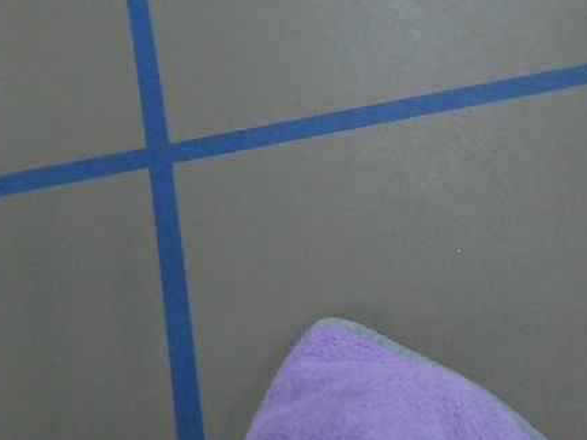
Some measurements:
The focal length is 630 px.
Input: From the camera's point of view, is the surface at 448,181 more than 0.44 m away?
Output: Nope.
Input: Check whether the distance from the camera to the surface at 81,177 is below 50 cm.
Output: Yep.
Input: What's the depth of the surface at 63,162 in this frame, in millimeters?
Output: 285 mm.
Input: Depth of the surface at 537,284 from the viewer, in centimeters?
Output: 24.5 cm.
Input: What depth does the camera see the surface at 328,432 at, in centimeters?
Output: 19.3 cm.
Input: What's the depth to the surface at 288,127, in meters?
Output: 0.282 m.
